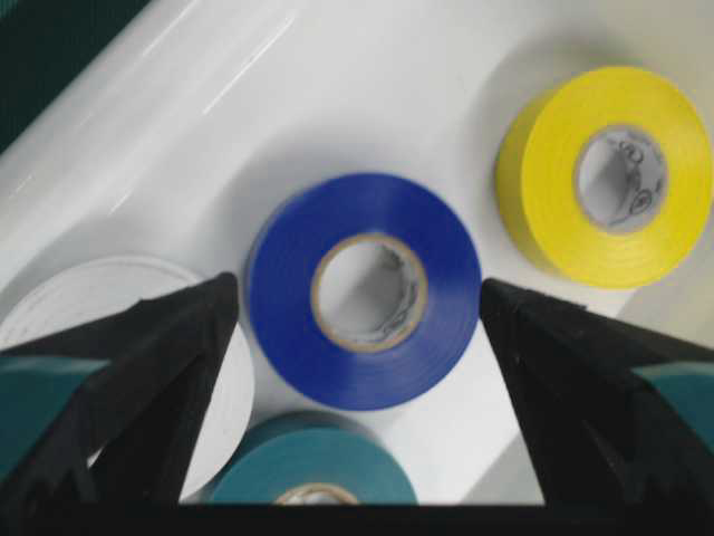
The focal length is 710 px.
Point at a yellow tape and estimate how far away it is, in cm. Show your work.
Pixel: (549, 222)
Opposite edges: (604, 68), (604, 286)
Size in pixels = 286 − 68 = 218 px
Actual size ≈ 7.4 cm
Distance = focal length × actual size / size in pixels = 710 × 7.4 / 218 = 24.1 cm
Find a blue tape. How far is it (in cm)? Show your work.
Pixel: (350, 206)
Opposite edges: (258, 340), (471, 243)
Size in pixels = √((471 − 258)² + (340 − 243)²) = 234 px
Actual size ≈ 7.5 cm
Distance = focal length × actual size / size in pixels = 710 × 7.5 / 234 = 22.8 cm
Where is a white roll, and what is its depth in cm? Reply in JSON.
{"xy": [103, 287], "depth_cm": 20.9}
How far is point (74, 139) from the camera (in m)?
0.20
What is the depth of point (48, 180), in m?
0.20
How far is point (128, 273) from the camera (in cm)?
21.1
